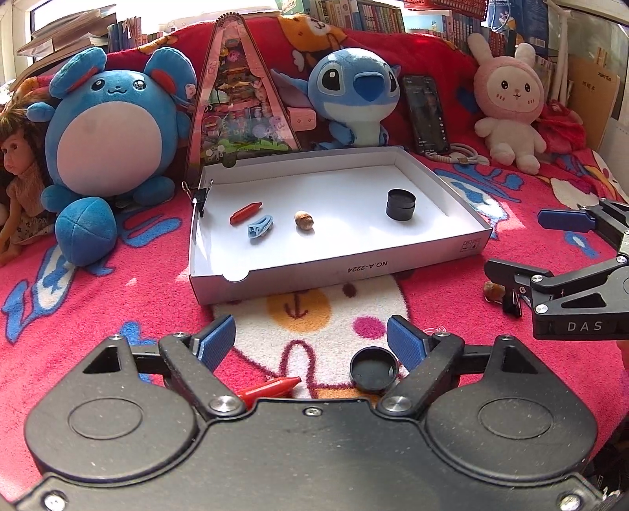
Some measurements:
Operator: please estimate depth for the spot at pixel (234, 84)
Robot: 343 millimeters
Operator: Compare the depth of the spot at pixel (131, 136) and the spot at pixel (199, 115); which is closer to the camera?
Robot: the spot at pixel (131, 136)
Operator: Estimate the distance from the camera to the spot at pixel (493, 71).
Robot: 431 millimeters
Operator: Tell me the depth offset from the spot at pixel (301, 124) to the spot at pixel (546, 165).
Robot: 68 millimeters
